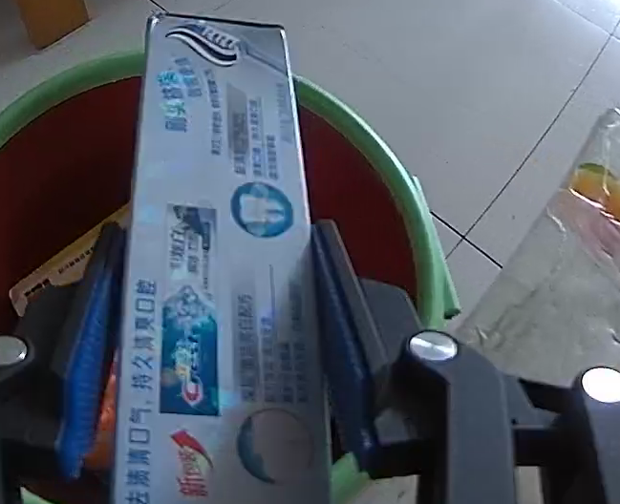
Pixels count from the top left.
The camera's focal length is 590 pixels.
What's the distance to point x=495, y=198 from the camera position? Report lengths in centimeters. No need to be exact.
About 83 centimeters
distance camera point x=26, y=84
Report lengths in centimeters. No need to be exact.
About 88 centimeters
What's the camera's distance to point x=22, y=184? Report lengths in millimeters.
About 292 millimeters
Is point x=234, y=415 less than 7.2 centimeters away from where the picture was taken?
No
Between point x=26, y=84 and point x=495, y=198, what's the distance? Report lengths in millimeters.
About 775 millimeters
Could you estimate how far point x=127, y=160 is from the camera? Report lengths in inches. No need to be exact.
About 13 inches
